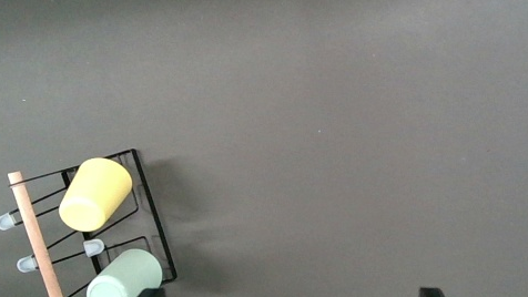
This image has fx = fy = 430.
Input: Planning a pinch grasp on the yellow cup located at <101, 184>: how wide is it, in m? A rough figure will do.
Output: Probably around 0.07 m.
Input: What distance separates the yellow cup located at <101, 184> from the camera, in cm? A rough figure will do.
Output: The camera is 58 cm from the yellow cup located at <101, 184>.
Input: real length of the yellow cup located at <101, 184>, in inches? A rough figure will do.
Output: Roughly 4 in.
